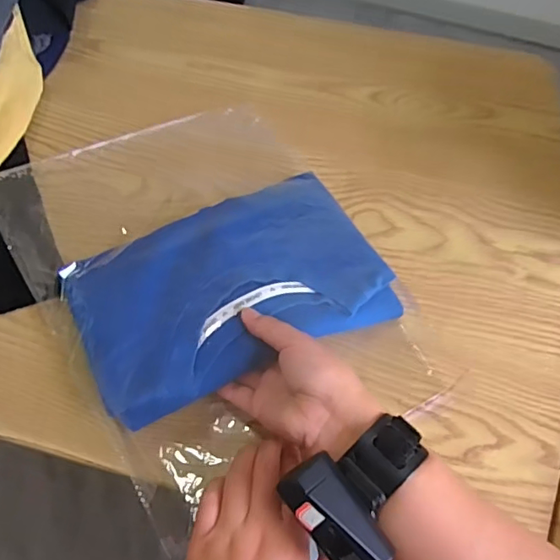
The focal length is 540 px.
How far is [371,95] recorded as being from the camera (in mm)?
642

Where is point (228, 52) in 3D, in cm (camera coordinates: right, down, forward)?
(-6.4, -27.1, 67.9)

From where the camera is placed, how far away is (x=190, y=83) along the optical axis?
2.153 feet

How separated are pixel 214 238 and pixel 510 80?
1.377 ft

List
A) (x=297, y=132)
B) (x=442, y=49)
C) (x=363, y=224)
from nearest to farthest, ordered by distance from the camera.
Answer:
(x=363, y=224) → (x=297, y=132) → (x=442, y=49)

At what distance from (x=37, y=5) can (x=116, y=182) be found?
25.6 centimetres

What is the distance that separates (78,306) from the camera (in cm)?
42.3

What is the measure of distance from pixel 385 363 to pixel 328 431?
127mm

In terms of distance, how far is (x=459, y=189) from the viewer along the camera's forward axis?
1.826 feet

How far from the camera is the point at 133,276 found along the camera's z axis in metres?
0.429

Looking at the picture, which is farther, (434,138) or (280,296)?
(434,138)

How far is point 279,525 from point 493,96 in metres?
0.534

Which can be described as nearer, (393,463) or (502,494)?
(393,463)

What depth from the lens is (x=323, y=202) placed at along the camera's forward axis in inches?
18.97

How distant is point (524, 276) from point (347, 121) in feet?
0.812

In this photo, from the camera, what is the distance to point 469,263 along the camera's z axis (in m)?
0.506

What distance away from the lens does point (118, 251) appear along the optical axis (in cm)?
45.0

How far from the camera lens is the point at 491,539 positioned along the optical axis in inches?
11.29

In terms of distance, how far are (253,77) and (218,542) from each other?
522 millimetres

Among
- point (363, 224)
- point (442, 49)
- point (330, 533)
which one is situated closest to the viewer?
point (330, 533)

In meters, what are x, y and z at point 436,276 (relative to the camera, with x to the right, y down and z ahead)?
(0.141, -0.001, 0.496)

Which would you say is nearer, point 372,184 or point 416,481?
point 416,481

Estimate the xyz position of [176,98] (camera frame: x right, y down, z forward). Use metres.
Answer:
(-0.120, -0.207, 0.642)
